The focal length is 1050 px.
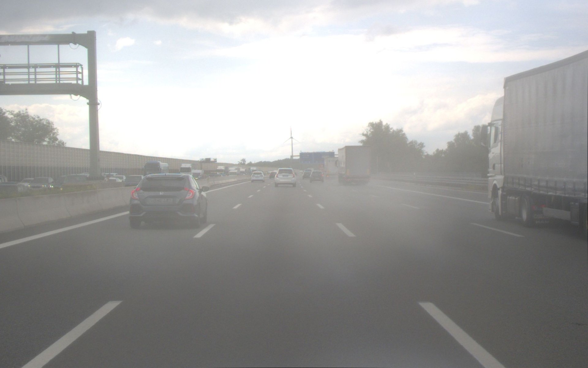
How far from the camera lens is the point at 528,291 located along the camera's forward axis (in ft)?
43.0

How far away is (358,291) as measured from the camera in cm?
1309

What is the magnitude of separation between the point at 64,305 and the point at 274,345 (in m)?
3.56

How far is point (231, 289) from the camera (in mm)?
13191

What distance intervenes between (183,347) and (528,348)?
9.65 ft

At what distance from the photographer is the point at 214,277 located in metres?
14.7

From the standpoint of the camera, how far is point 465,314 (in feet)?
36.3

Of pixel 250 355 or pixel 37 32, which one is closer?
pixel 250 355

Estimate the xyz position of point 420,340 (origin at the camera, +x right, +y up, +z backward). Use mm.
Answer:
(1144, -1412, -9325)

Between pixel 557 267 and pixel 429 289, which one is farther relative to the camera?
pixel 557 267

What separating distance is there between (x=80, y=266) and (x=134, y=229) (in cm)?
894

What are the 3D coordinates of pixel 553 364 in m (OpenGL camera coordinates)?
(2.02, -1.41, -8.11)

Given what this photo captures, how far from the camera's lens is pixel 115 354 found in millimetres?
8576

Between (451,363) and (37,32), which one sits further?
(37,32)

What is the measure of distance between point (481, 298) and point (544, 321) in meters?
2.02

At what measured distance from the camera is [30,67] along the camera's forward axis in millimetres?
50385

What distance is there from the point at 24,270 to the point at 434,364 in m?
9.18

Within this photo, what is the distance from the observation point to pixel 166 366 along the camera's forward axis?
8.04m

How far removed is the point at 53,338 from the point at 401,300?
4.33 m

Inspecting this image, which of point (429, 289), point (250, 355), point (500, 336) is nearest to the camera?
point (250, 355)

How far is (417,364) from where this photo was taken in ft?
27.0

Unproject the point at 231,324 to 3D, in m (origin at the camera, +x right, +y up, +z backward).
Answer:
(-0.60, -1.40, -10.28)

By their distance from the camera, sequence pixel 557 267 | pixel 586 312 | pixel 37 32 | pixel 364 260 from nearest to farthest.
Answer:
pixel 586 312
pixel 557 267
pixel 364 260
pixel 37 32
